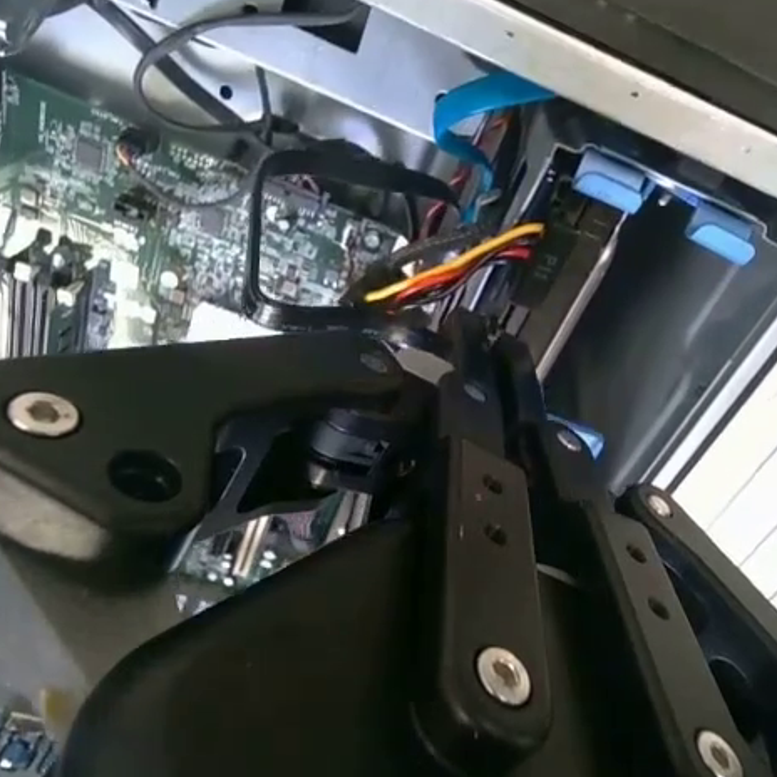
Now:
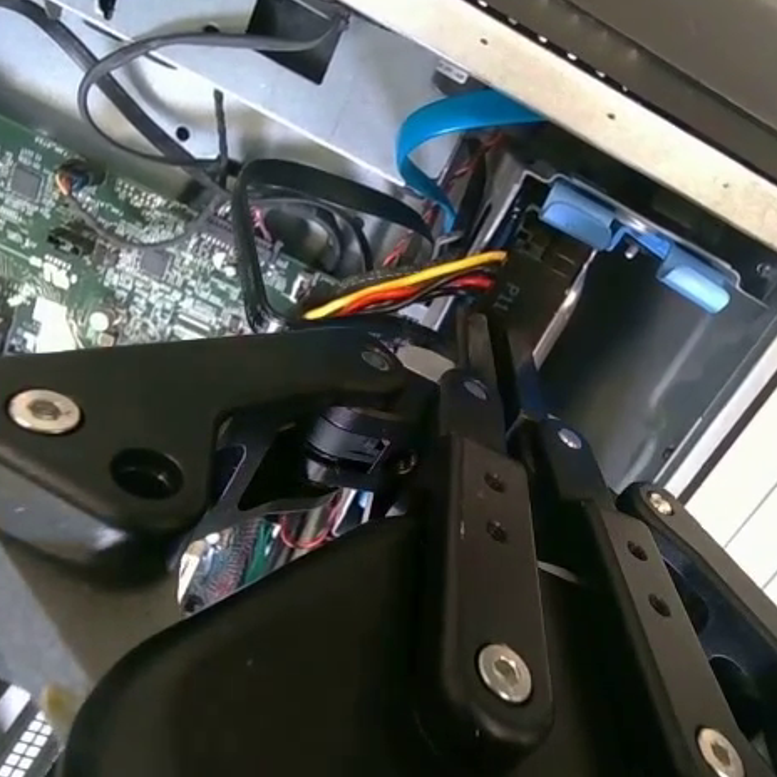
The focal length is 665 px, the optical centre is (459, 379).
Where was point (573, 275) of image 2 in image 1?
[606, 237]
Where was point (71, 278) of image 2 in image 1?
[139, 240]
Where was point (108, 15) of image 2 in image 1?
[153, 4]
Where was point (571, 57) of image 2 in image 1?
[596, 43]
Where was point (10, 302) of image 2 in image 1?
[87, 265]
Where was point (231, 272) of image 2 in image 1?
[285, 225]
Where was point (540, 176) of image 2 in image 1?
[570, 147]
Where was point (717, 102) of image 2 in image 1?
[738, 73]
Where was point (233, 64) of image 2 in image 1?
[274, 40]
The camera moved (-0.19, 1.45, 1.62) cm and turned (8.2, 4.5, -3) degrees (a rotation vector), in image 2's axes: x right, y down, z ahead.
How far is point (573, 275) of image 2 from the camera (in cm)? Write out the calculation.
In image 1: (606, 237)
Lens distortion: small
With the camera's turn undone = (606, 237) rotated by (-8.2, -4.5, 3) degrees = (554, 342)
Disparity in y = 342 − 275 = 67 px
Pixels from centre = 342 − 379 = -37 px
Depth = (focal length × move down − pixels from centre × move ahead) ÷ disparity = (665 × 1.45 − (-37) × 1.62) ÷ 67 = (964.25 − (-59.94)) ÷ 67 = 1024.19 ÷ 67 = 15.3 cm
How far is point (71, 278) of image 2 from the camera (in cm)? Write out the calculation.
In image 1: (139, 240)
Lens distortion: small
With the camera's turn undone = (139, 240) rotated by (-8.2, -4.5, 3) degrees = (85, 315)
Disparity in y = 315 − 278 = 37 px
Pixels from centre = 315 − 379 = -64 px
Depth = (focal length × move down − pixels from centre × move ahead) ÷ disparity = (665 × 1.45 − (-64) × 1.62) ÷ 37 = (964.25 − (-103.68)) ÷ 37 = 1067.93 ÷ 37 = 28.9 cm
